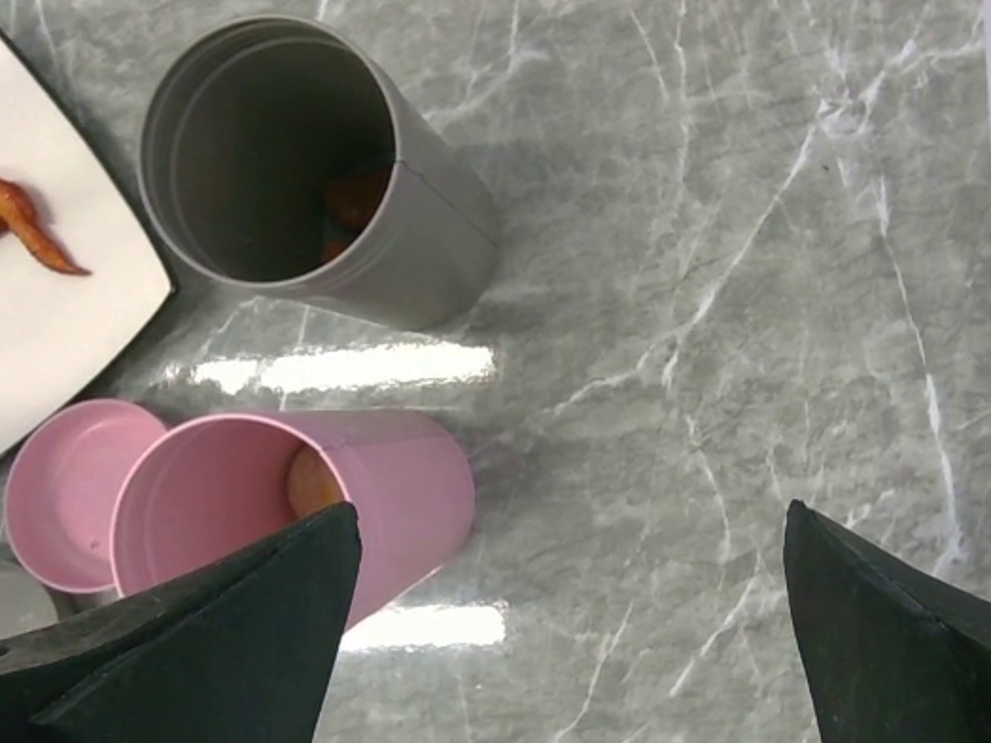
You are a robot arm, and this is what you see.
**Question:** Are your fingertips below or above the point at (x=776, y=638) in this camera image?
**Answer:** above

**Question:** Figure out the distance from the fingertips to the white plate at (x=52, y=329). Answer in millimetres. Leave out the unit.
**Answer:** 448

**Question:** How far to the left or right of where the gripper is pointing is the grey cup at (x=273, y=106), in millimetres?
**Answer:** left by 138

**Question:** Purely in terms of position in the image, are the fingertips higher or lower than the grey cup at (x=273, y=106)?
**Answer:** lower

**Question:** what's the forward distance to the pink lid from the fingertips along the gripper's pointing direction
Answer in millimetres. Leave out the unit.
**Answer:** 183

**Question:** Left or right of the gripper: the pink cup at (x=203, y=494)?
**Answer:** left

